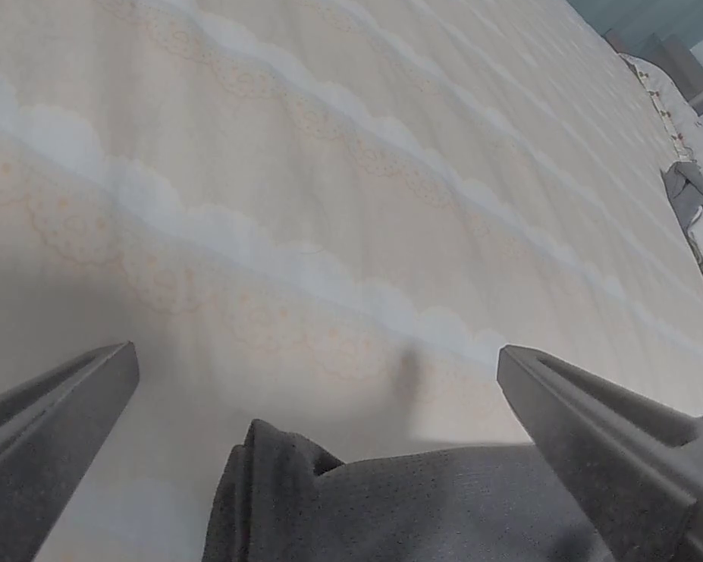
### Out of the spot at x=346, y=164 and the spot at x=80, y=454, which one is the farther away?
The spot at x=346, y=164

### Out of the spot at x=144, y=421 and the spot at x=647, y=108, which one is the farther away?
The spot at x=647, y=108

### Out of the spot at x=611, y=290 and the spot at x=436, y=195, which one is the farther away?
The spot at x=611, y=290

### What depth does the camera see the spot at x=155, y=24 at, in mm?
~105 millimetres

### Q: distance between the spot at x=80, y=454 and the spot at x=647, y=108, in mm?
~1282 millimetres

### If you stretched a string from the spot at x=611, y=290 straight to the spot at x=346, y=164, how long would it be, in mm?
~227 millimetres

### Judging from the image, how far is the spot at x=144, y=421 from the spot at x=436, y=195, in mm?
~138 millimetres

